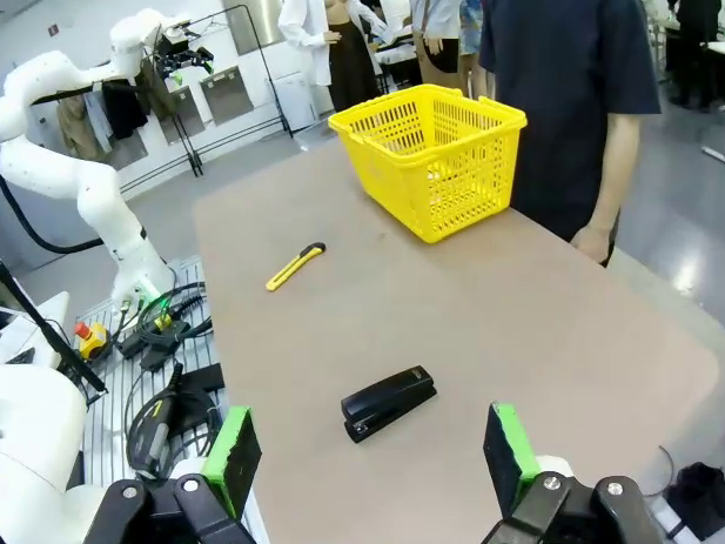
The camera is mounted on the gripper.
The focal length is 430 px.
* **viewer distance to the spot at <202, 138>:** 4052 millimetres.
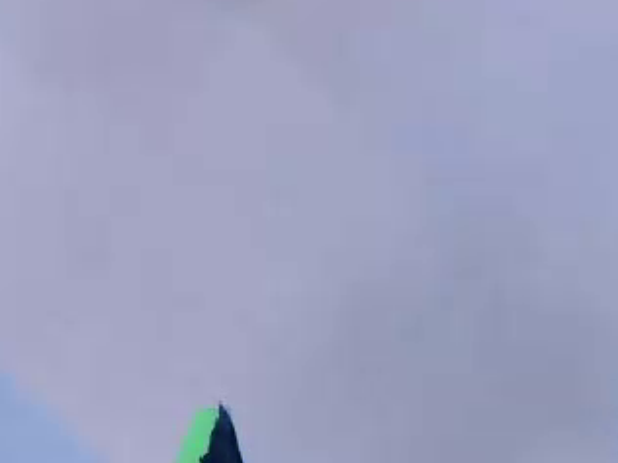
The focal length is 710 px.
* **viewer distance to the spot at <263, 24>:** 430 millimetres.
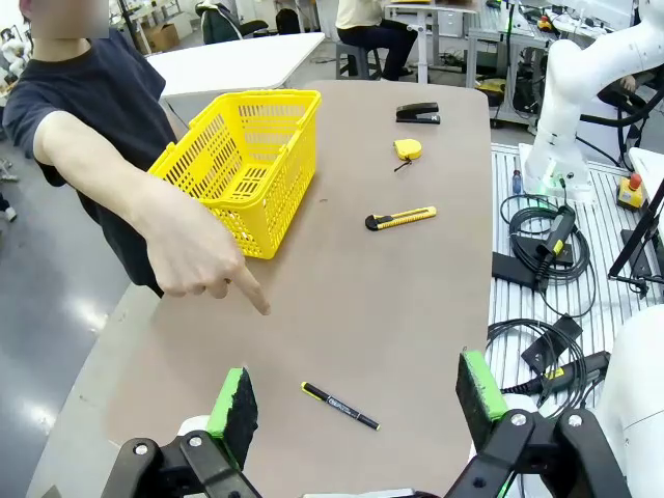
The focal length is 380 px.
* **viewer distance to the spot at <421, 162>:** 846 millimetres.
